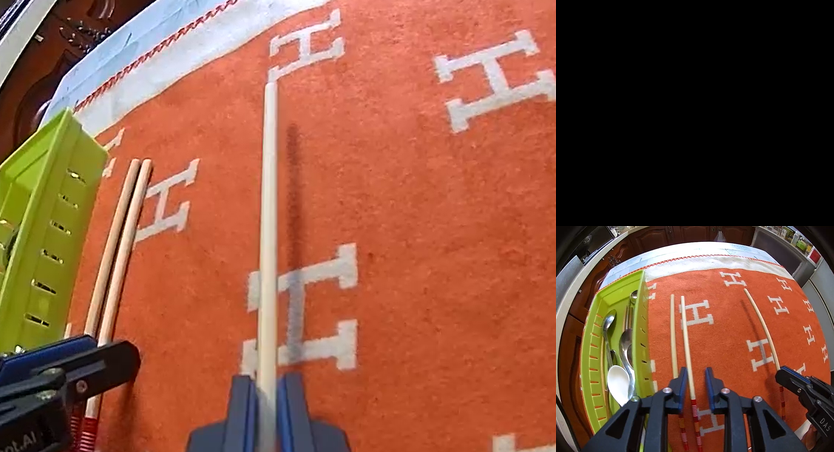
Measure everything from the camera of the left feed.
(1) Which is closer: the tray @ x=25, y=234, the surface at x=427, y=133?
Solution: The surface at x=427, y=133, it seems.
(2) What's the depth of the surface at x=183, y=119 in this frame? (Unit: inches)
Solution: It's roughly 10.6 in from the lens.
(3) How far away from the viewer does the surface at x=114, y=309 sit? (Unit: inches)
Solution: Approximately 8.5 in.
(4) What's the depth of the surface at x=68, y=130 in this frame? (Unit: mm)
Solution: Its depth is about 278 mm.
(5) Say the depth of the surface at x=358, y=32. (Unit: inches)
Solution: Approximately 8.5 in.
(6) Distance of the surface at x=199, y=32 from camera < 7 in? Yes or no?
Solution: No
